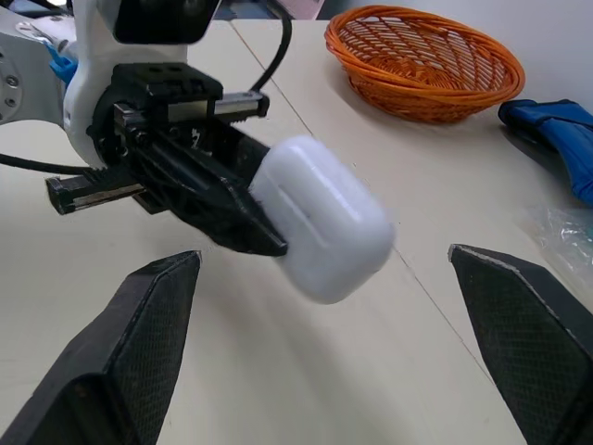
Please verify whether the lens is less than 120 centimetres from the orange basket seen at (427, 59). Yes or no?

Yes

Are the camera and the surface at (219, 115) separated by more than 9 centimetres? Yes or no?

Yes

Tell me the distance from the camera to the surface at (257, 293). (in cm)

Its depth is about 27.6 centimetres.

